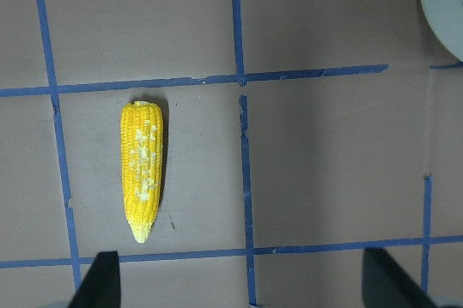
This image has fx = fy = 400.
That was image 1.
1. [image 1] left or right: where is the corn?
left
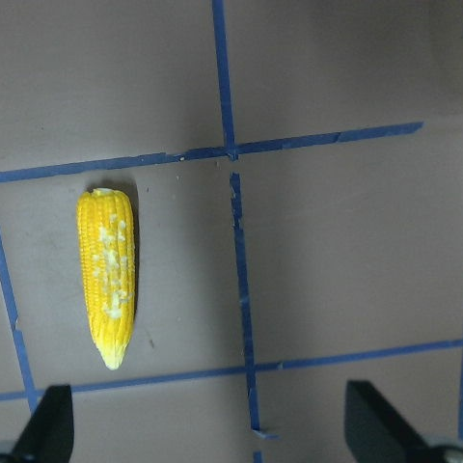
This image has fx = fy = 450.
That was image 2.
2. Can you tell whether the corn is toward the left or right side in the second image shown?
left
